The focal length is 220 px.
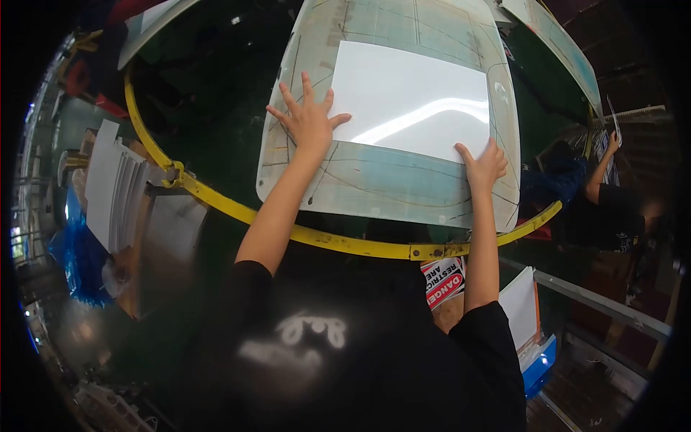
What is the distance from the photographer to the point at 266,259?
30.9 centimetres

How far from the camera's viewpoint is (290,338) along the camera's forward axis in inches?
7.77

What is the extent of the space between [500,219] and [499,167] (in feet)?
0.47

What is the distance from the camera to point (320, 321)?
9.18 inches

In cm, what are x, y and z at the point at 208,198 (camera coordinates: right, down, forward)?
(-39.1, -6.0, 52.1)

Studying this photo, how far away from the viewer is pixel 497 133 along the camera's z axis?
1.349 feet

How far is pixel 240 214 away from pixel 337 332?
428mm

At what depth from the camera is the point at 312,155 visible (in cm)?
33.3

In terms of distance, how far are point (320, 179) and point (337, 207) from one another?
6.0 cm

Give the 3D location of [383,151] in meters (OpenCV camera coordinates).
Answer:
(0.062, -0.128, 0.397)

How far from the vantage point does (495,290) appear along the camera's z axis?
327mm

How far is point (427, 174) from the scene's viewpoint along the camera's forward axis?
1.360ft

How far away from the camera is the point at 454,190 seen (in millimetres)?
434

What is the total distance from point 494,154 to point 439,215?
18.0 cm

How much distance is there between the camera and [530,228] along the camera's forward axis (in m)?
0.60

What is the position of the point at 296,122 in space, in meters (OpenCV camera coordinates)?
(-0.090, -0.163, 0.340)
